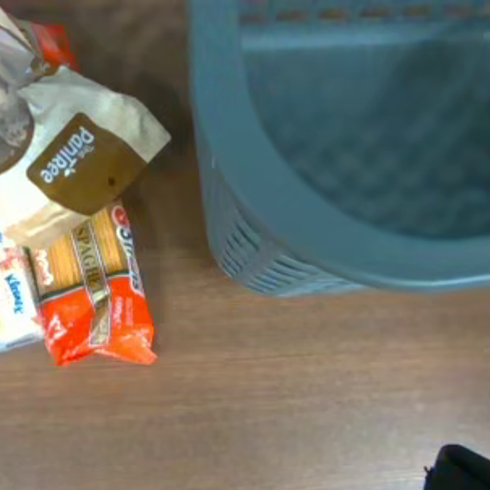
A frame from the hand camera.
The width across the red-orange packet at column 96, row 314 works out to 3.0 inches.
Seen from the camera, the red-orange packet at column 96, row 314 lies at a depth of 15.1 inches.
